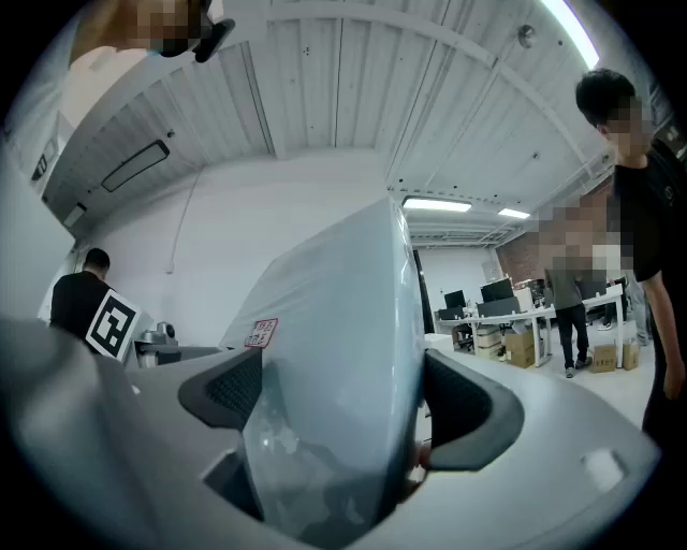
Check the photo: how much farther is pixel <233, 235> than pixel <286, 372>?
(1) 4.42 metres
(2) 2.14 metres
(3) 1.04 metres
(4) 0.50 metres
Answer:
(3)
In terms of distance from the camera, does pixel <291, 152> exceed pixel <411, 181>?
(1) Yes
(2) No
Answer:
(2)
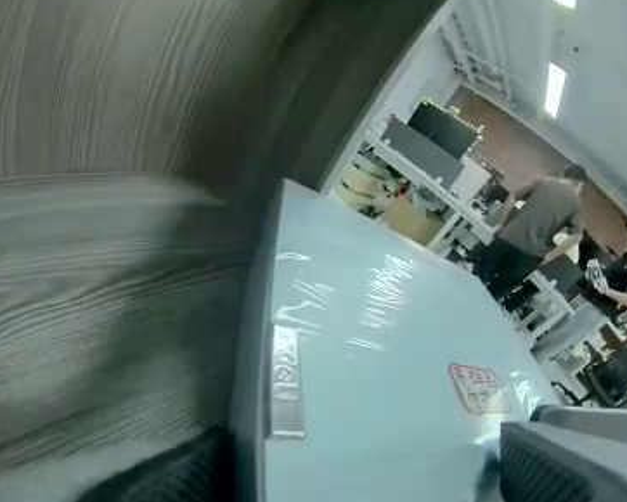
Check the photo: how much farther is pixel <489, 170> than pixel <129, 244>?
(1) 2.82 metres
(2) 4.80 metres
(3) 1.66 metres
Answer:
(3)
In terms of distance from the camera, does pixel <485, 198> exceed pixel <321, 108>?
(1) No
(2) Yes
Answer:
(2)
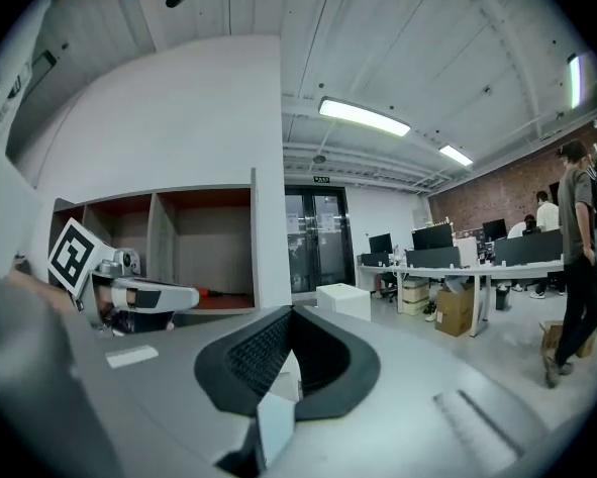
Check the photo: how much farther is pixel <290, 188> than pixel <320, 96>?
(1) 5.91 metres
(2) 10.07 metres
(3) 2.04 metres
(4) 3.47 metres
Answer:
(3)
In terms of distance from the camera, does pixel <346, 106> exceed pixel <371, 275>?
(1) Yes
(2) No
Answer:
(2)
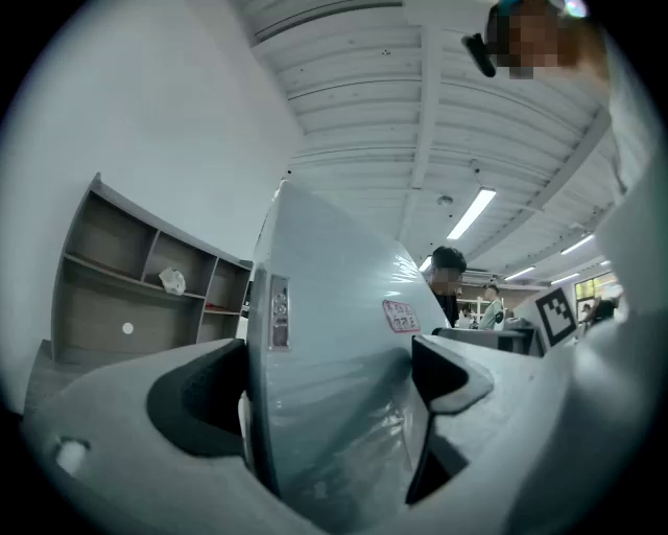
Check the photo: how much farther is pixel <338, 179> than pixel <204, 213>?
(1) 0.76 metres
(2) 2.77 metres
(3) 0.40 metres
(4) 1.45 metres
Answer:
(4)
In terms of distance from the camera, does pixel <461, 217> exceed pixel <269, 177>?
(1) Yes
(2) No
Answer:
(1)
